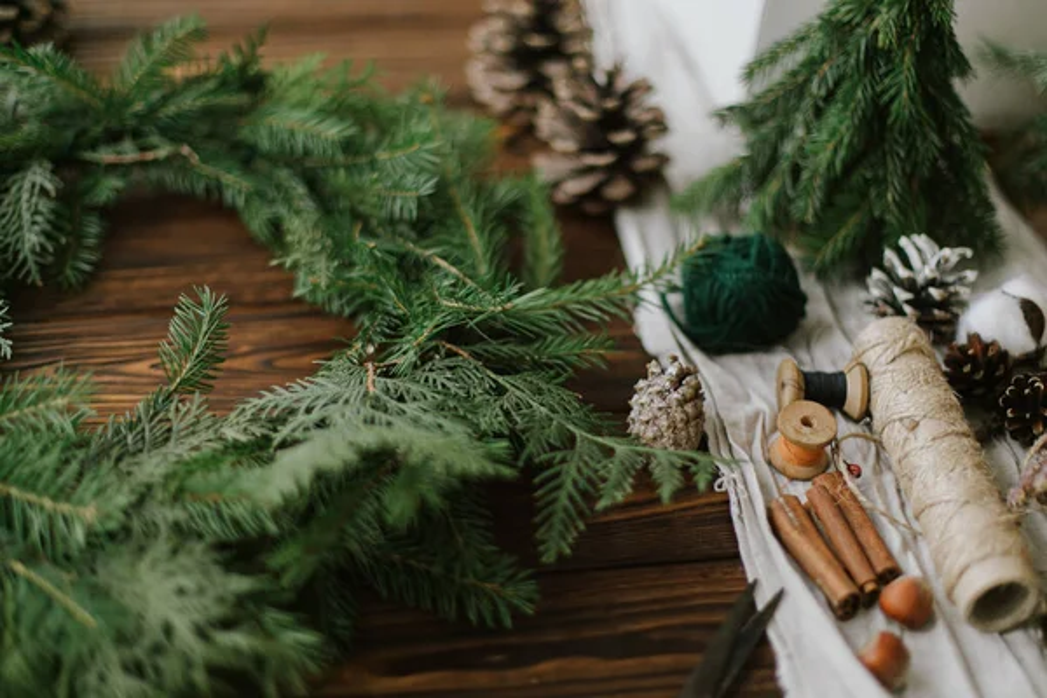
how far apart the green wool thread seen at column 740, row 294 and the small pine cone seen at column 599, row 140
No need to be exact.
From the green wool thread seen at column 740, row 294 to the small pine cone seen at column 599, row 140 it is 14cm.

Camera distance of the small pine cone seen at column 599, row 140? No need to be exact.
In camera coordinates, the small pine cone seen at column 599, row 140 has a depth of 65cm.

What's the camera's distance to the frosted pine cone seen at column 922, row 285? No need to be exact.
Relative to the camera, the frosted pine cone seen at column 922, row 285 sits at a depth of 56cm.

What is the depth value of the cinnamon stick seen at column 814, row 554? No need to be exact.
The camera is separated from the cinnamon stick seen at column 814, row 554 by 49cm.

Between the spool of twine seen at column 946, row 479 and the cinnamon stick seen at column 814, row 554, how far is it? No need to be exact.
Taking depth into account, the cinnamon stick seen at column 814, row 554 and the spool of twine seen at column 946, row 479 are 6cm apart.

